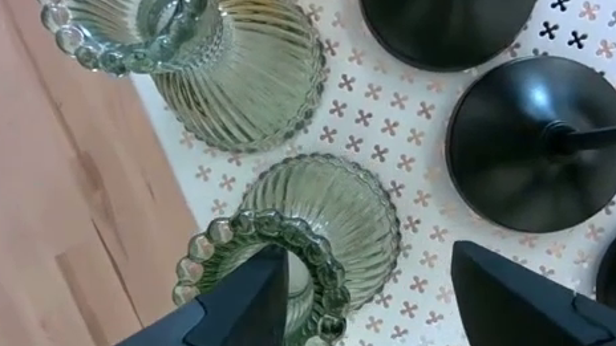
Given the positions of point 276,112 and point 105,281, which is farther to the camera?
point 105,281

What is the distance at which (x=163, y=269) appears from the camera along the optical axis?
345mm

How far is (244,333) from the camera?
0.227 feet

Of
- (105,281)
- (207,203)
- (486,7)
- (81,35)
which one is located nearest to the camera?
(81,35)

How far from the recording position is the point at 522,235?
169mm

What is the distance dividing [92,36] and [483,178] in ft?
0.44

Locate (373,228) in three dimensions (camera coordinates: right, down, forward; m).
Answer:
(0.025, 0.021, 0.164)

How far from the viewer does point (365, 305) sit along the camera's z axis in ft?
0.59

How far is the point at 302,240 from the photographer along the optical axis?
0.11 m

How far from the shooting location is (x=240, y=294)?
0.08 meters

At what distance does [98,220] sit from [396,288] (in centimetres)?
26.9

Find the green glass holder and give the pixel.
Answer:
[300,241]

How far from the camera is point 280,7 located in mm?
166

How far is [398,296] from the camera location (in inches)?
6.97

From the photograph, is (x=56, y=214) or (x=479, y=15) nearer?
(x=479, y=15)

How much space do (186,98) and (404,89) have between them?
0.09 meters

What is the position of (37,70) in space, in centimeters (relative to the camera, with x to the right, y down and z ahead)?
(-21.4, -8.1, 36.0)
